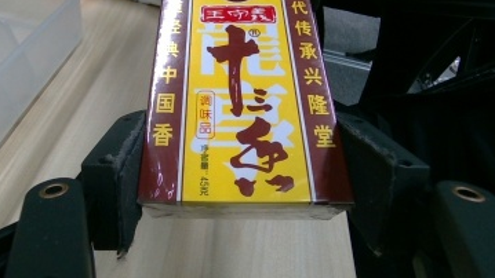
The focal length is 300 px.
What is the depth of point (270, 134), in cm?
7.8
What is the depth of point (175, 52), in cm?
9.2
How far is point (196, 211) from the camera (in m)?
0.08
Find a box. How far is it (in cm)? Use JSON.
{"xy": [243, 157], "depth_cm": 7.5}
